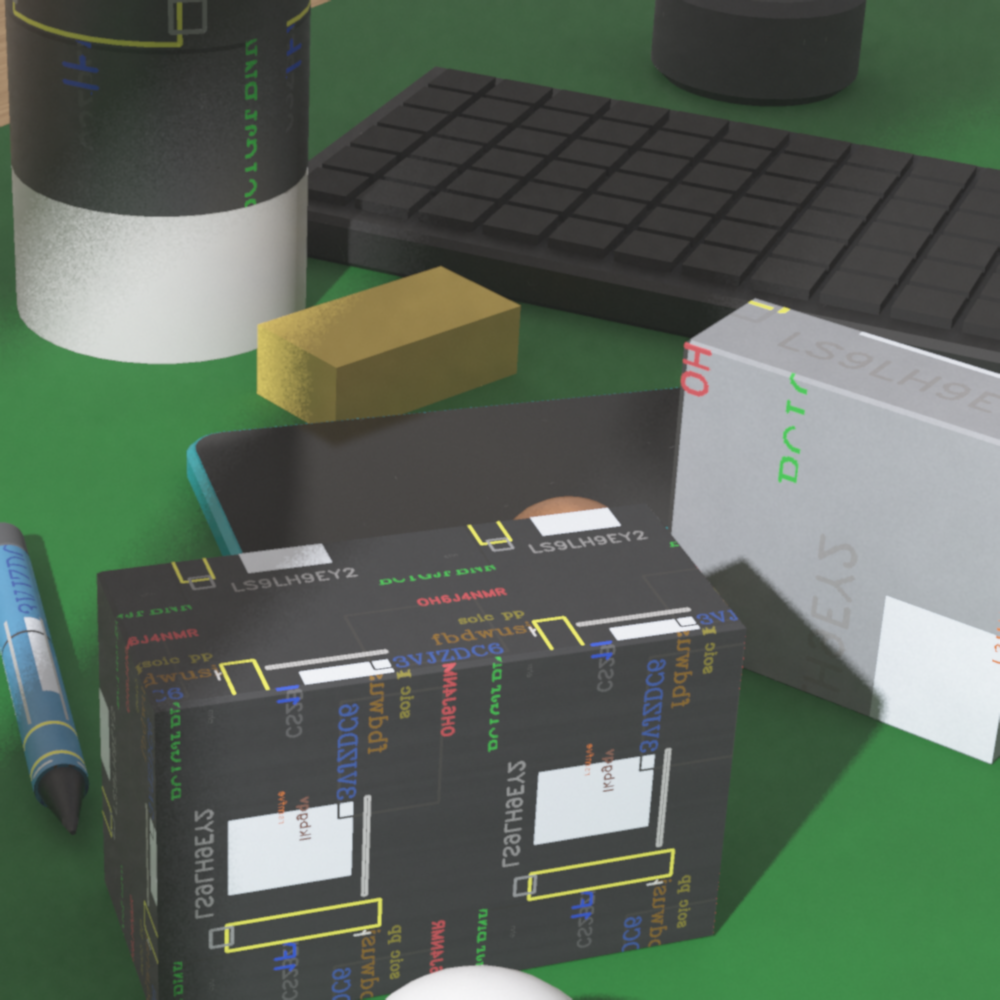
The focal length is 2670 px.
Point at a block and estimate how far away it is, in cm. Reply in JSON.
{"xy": [388, 348], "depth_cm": 64.6}
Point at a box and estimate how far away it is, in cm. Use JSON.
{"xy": [414, 755], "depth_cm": 43.8}
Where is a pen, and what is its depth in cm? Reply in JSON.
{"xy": [38, 687], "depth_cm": 52.3}
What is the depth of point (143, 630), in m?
0.437
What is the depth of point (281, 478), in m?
0.608
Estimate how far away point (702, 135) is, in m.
0.791
